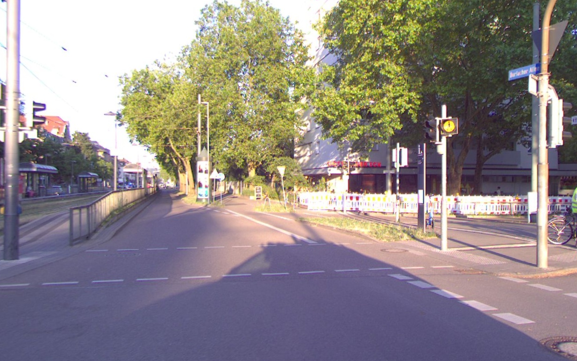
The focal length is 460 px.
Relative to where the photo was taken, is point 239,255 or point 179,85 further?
point 179,85

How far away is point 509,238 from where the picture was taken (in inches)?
510

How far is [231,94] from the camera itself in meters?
44.6

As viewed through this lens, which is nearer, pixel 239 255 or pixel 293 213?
pixel 239 255

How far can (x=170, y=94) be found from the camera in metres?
58.2

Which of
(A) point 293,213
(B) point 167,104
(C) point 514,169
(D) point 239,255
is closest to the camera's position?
(D) point 239,255

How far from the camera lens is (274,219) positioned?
22.1 m

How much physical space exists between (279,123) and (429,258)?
40.6 metres

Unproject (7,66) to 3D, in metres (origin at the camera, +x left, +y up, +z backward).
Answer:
(5.67, 2.21, -9.55)

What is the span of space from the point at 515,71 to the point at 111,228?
2142 cm

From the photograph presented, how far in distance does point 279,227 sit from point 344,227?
8.47 ft

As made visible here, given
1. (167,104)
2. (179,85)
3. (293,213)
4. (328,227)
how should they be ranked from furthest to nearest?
(179,85) → (167,104) → (293,213) → (328,227)

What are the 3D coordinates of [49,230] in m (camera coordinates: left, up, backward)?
(7.43, -1.50, -14.64)

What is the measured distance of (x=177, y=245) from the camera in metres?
12.2

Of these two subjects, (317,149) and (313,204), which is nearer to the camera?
(313,204)

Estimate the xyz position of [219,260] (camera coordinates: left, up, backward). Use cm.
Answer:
(142, -159, -964)

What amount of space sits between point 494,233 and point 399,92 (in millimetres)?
13248

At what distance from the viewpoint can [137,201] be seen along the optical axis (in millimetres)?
33455

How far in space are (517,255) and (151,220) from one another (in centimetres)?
1577

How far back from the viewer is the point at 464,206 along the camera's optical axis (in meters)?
31.0

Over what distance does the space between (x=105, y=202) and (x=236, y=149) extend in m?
32.9

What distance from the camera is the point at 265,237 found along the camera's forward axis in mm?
13980

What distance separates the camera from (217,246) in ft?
38.9
